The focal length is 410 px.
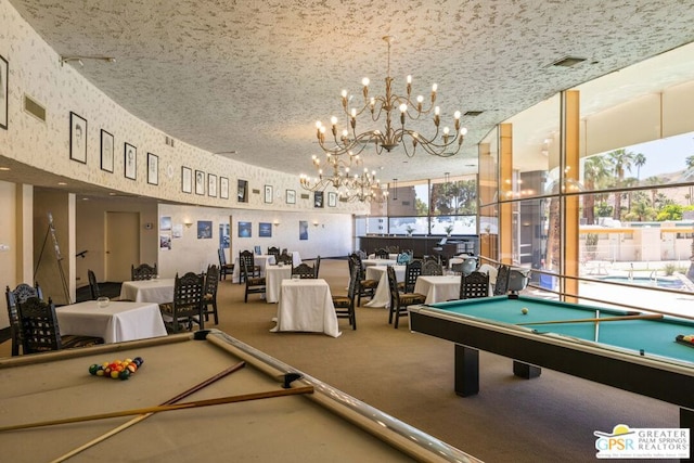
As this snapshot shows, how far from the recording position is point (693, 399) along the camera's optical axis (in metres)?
2.08

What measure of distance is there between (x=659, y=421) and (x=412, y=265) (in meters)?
4.65

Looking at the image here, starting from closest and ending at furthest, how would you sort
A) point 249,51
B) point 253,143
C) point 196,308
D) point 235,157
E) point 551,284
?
1. point 249,51
2. point 196,308
3. point 551,284
4. point 253,143
5. point 235,157

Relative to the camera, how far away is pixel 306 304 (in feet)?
20.4

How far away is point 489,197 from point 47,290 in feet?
31.9

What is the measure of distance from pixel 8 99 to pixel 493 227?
29.6 feet

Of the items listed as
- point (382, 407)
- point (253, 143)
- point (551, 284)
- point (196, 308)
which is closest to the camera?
point (382, 407)

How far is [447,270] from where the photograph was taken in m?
13.4

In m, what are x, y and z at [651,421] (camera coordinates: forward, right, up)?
(3.34, 2.46, -1.54)

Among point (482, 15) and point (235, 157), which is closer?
point (482, 15)

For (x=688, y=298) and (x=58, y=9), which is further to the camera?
(x=688, y=298)

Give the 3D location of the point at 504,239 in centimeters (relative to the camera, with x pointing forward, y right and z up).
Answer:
(907, 347, -17)

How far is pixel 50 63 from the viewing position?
4.85 m

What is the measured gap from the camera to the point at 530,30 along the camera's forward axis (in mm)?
4520

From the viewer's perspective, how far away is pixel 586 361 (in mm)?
2545

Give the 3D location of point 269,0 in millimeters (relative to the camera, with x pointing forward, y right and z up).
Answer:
(3812, -717, 2137)

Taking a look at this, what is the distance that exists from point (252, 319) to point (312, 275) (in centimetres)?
131

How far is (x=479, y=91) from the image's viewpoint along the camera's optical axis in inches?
261

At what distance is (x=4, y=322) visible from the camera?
629 cm

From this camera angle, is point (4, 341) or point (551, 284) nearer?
point (4, 341)

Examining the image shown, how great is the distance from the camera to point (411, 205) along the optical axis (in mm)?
19203

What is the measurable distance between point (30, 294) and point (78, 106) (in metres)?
2.66

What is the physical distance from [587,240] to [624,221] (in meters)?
0.59
